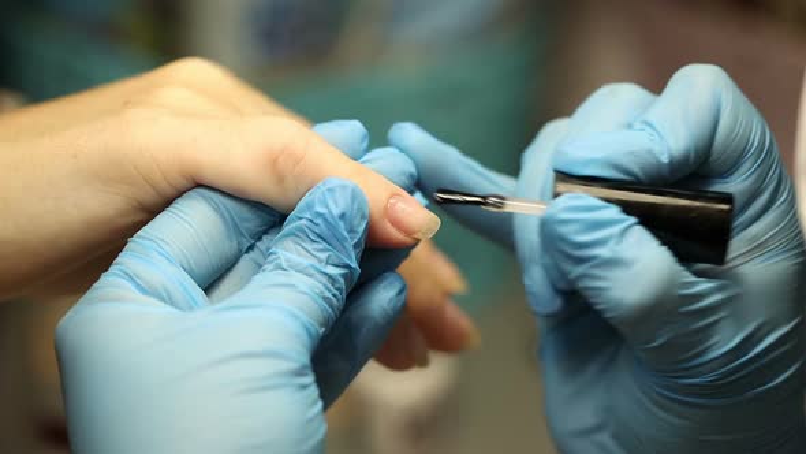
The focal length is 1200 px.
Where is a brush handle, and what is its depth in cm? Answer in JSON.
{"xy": [667, 214], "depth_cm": 27.1}
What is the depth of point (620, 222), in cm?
27.0
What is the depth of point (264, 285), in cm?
25.8
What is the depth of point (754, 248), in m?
0.281
